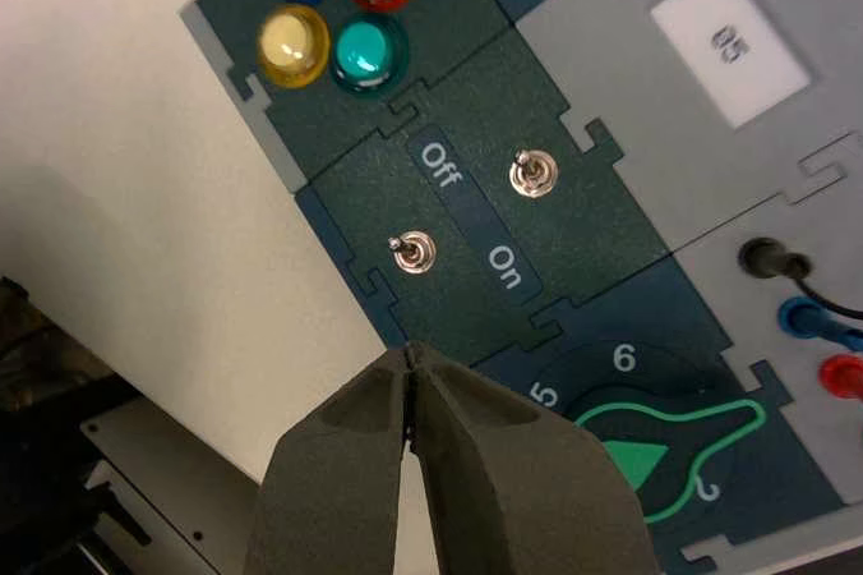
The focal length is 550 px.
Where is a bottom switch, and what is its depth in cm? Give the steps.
Location: (411, 253)
Edge pixels: (408, 231), (421, 273)
Size in the image = √((421 - 408)² + (273 - 231)²) = 44 px
Physical size ≈ 1.8 cm
Distance = focal length × physical size / size in the image = 550 × 1.8 / 44 = 22.5 cm
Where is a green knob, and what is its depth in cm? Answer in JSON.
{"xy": [654, 441], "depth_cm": 17.9}
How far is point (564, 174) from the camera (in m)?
0.199
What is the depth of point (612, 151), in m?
0.193
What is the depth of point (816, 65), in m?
0.171
